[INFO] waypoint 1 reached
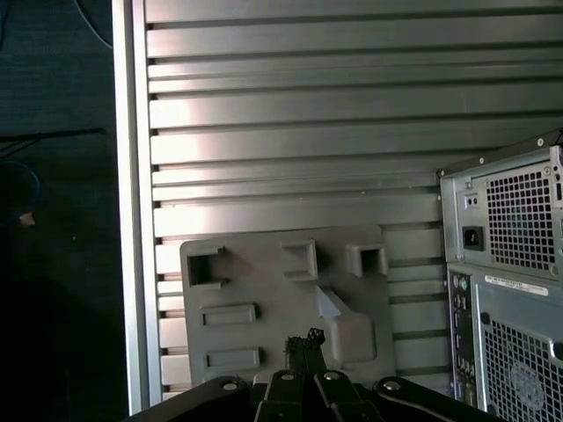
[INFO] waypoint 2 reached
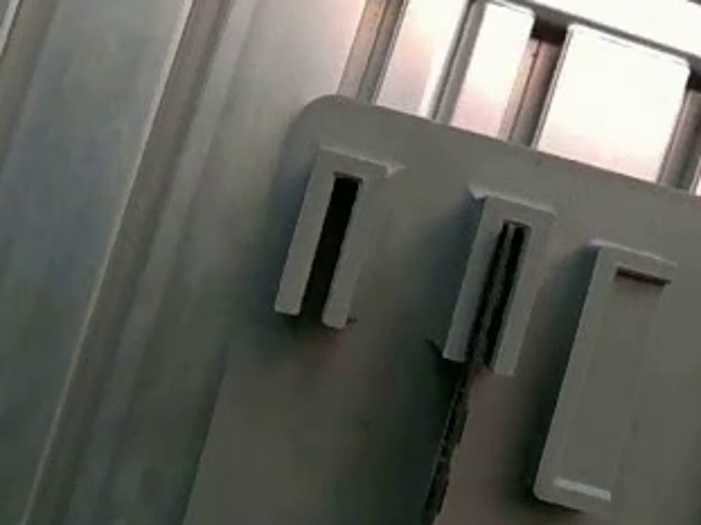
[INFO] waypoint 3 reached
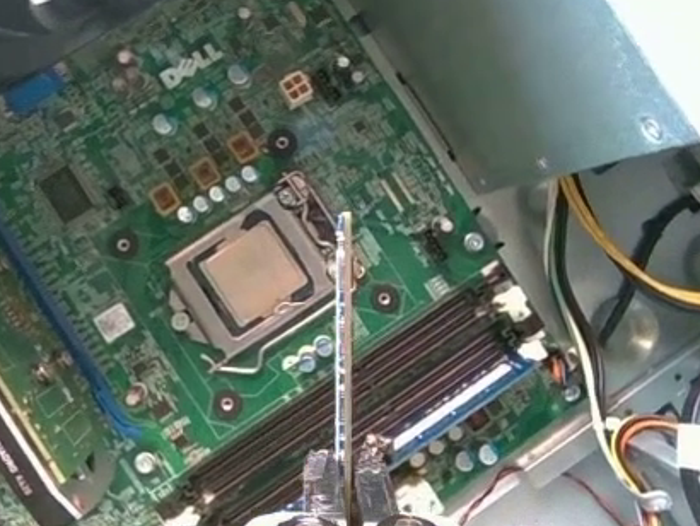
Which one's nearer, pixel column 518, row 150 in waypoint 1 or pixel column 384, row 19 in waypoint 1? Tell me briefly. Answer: Pixel column 518, row 150 in waypoint 1 is closer to the camera.
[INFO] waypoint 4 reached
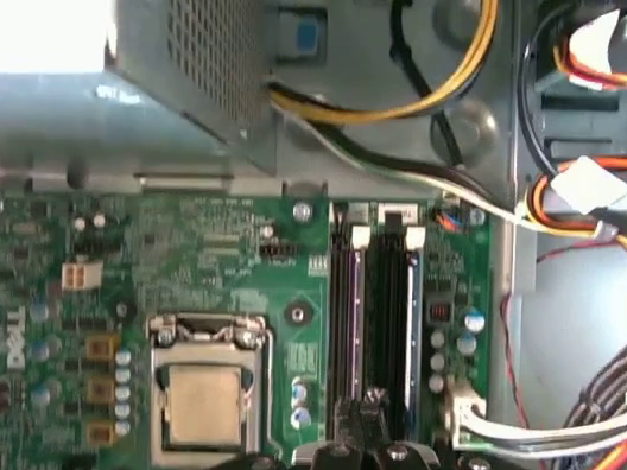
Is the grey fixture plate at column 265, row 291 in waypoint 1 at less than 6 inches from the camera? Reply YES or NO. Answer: NO
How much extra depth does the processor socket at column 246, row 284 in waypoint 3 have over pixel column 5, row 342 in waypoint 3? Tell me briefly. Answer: That's about 2.3 inches.
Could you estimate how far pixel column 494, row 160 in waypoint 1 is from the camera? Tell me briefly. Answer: The depth is 11.1 inches.
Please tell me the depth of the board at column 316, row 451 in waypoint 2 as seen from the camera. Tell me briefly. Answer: It's roughly 8.2 inches from the lens.
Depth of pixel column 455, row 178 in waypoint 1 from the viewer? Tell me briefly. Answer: I'd say 14.4 inches.
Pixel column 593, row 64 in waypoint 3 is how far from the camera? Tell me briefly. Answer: Somewhere near 6.2 inches.
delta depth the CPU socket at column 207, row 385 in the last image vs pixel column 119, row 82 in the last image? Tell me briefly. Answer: The gap is 5.3 inches.
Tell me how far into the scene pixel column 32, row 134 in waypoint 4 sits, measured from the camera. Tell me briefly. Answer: That's 4.3 inches.
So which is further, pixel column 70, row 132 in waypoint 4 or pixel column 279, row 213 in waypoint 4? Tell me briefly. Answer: Pixel column 279, row 213 in waypoint 4 is more distant.
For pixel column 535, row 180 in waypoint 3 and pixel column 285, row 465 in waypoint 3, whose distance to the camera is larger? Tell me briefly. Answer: Pixel column 285, row 465 in waypoint 3 is further.
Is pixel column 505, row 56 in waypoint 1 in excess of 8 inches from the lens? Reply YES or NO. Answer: YES
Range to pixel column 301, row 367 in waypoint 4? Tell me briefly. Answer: Maybe 7.9 inches.
